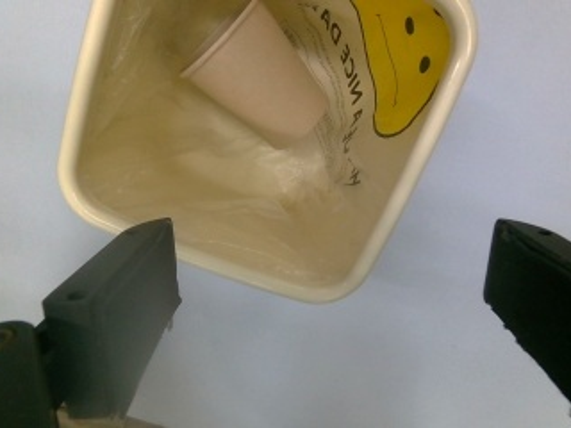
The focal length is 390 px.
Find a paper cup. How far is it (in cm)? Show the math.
Location: (250, 72)
Edges: (234, 113), (294, 52)
Apparent size = √((294 - 234)² + (113 - 52)²) = 86 px
True size ≈ 5.5 cm
Distance = focal length · true size / apparent size = 390 · 5.5 / 86 = 24.9 cm
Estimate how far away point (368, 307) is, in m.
0.362
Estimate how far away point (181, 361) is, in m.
0.375
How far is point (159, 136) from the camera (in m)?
0.267
